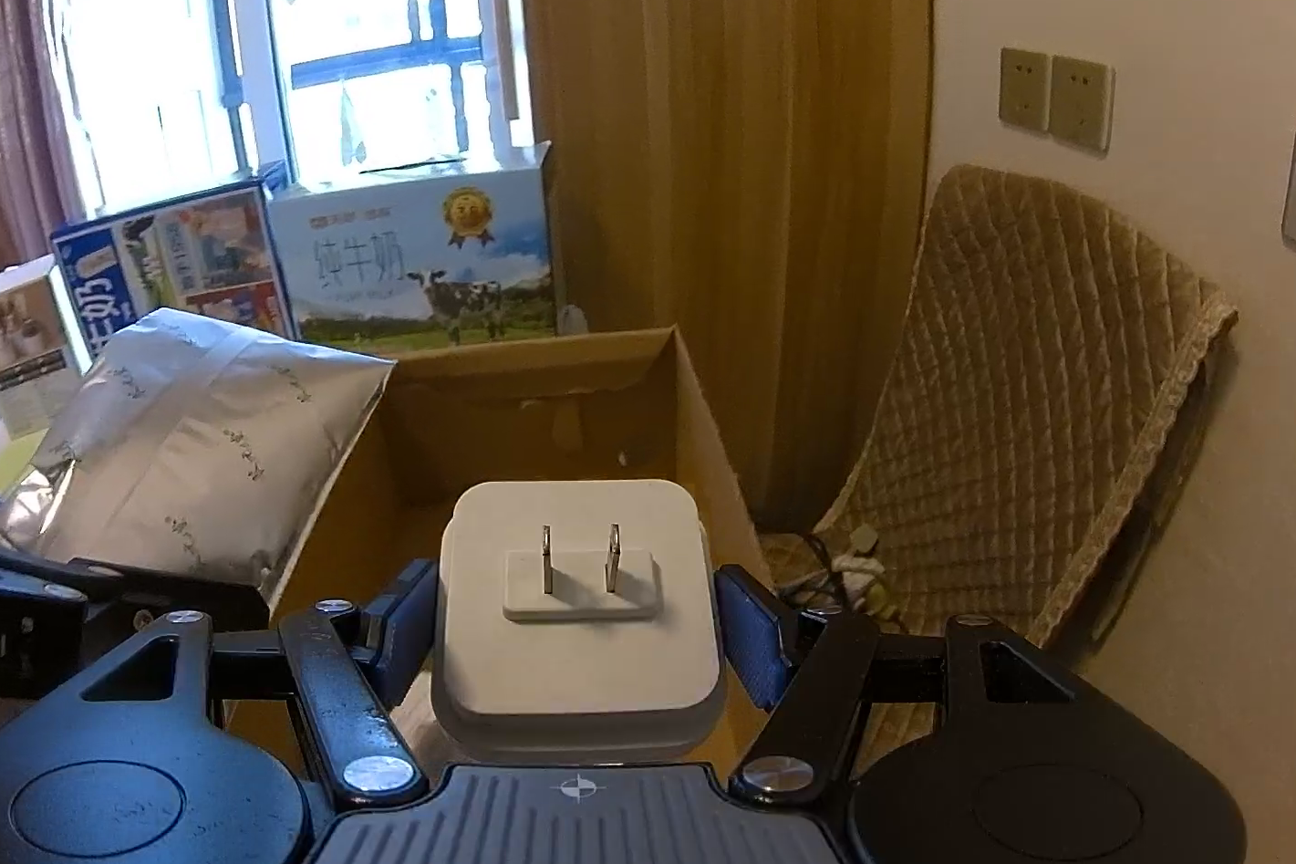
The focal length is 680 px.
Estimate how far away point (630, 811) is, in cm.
5.2
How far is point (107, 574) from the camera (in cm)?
10.9
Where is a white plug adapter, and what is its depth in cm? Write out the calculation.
Position in the image: (602, 665)
Endpoints: (437, 625), (716, 619)
Size in the image = sqrt((716 - 437)**2 + (625 - 619)**2) = 279 px
Physical size ~ 5.0 cm
Distance = focal length * physical size / size in the image = 680 * 5.0 / 279 = 12.2 cm
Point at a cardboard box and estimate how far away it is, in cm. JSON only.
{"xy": [440, 253], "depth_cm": 62.4}
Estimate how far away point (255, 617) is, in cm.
14.3
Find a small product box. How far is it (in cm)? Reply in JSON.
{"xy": [196, 253], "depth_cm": 61.1}
